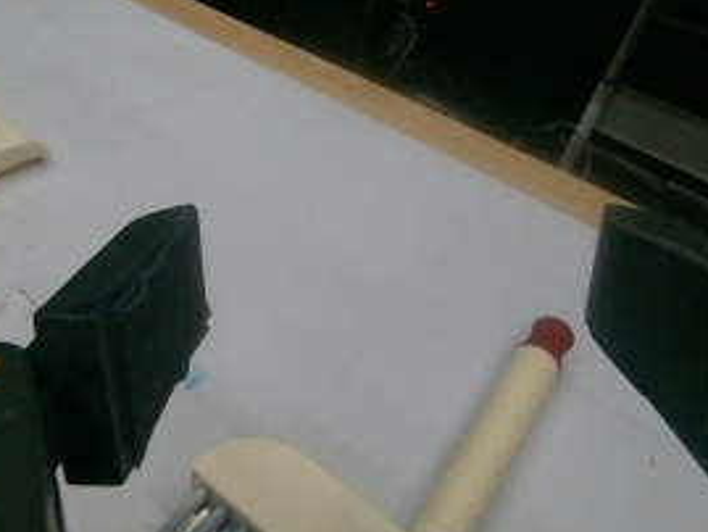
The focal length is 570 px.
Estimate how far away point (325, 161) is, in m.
0.40
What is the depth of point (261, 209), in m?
0.35
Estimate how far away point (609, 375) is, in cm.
29.5
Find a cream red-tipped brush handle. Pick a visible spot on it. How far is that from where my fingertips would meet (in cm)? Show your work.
Where the fingertips would meet: at (397, 256), depth ≈ 11.2 cm
Cream red-tipped brush handle: at (456, 506), depth ≈ 20.6 cm
Ahead = object depth − fingertip depth = 20.6 − 11.2 = 9.4 cm
Right of the fingertips ≈ 2.9 cm
Down from the fingertips ≈ 9.6 cm
Straight-line distance = √(ahead² + right² + down²) = √(9.4² + 2.9² + 9.6²) = 13.7 cm
